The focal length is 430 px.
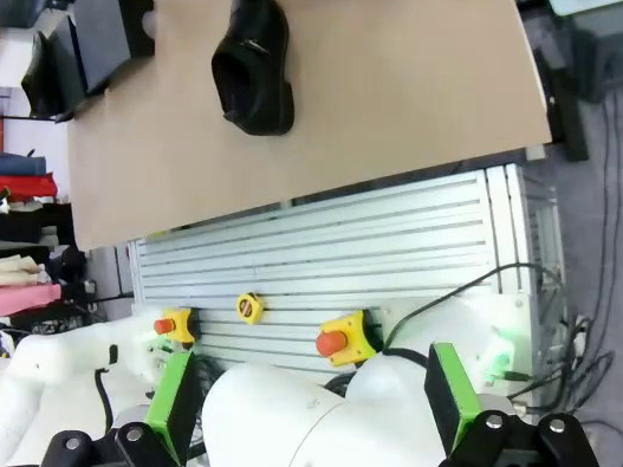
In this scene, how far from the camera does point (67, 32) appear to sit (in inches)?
33.25

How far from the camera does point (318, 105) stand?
580mm

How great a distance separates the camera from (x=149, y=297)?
1.107m

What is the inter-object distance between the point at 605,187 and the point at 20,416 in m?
1.650

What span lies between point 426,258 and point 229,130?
14.75 inches

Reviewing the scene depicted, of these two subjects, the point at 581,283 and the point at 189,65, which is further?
the point at 581,283

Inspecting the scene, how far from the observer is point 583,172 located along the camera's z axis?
1133mm

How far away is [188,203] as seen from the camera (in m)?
0.762

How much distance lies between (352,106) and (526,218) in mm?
290

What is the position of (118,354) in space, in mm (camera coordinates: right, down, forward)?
(-478, 300, 968)

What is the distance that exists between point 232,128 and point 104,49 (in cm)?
39.5

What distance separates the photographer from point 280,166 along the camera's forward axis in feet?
2.063

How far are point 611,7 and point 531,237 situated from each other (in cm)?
59.7

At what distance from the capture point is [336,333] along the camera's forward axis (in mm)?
666

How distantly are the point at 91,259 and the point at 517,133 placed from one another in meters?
3.283

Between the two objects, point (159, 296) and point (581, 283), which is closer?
point (159, 296)

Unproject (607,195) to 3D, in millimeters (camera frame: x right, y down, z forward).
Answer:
(899, -116, 1090)

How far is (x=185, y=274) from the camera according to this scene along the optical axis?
39.68 inches

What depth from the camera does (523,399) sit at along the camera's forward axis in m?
0.552

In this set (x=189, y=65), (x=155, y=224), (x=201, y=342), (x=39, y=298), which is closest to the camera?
(x=189, y=65)

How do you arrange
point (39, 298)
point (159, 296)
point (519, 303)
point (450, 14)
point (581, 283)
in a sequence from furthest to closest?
point (39, 298), point (581, 283), point (159, 296), point (519, 303), point (450, 14)

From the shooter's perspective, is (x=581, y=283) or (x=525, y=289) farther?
(x=581, y=283)

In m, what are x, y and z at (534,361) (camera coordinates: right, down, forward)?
(0.325, 0.185, 0.548)
